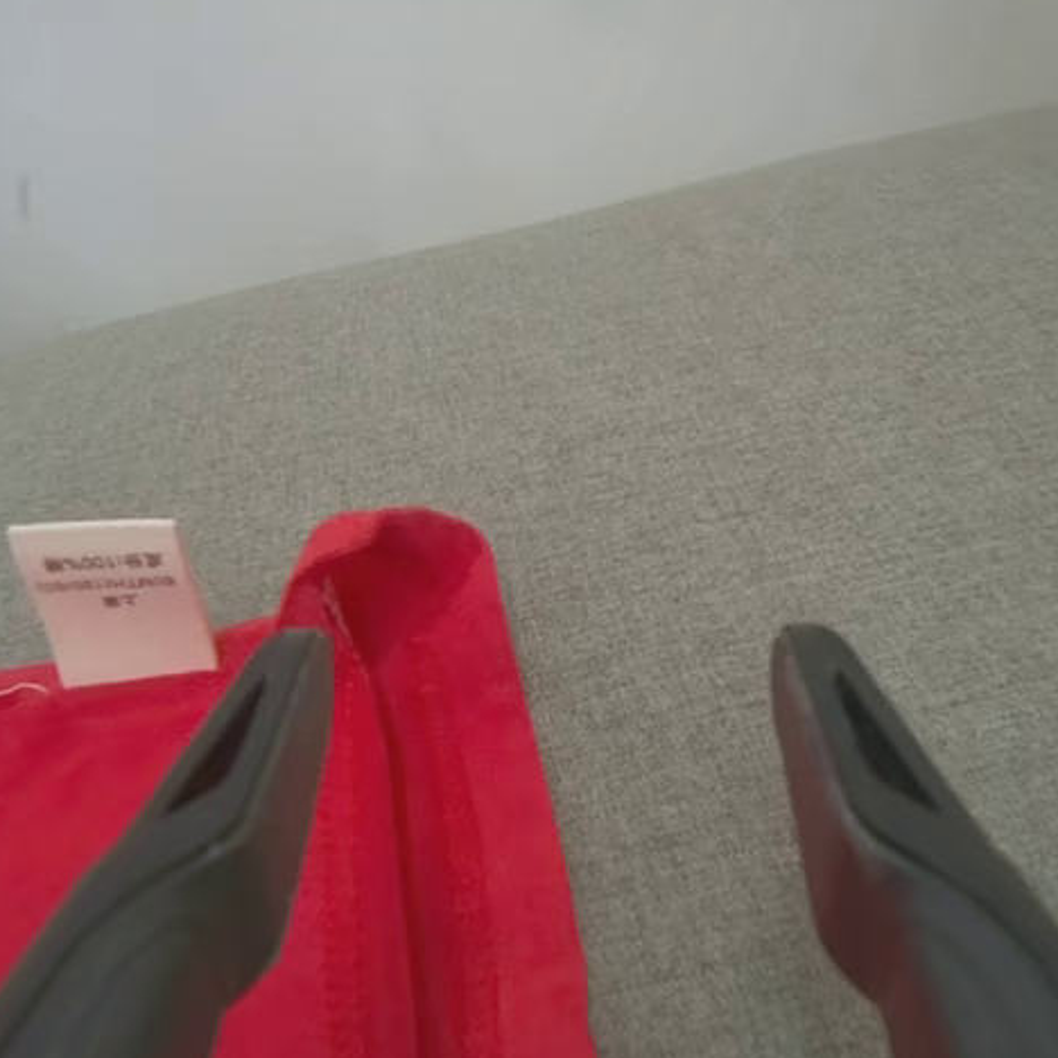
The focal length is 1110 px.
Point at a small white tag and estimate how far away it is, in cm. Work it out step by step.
Location: (114, 600)
Edge pixels: (35, 608), (198, 585)
Apparent span = sqrt((198 - 35)**2 + (608 - 585)**2) = 165 px
True span ~ 2.6 cm
Distance = focal length * true span / apparent span = 1110 * 2.6 / 165 = 17.5 cm
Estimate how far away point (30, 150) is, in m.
0.438
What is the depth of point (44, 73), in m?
0.422
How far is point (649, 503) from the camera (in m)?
0.213
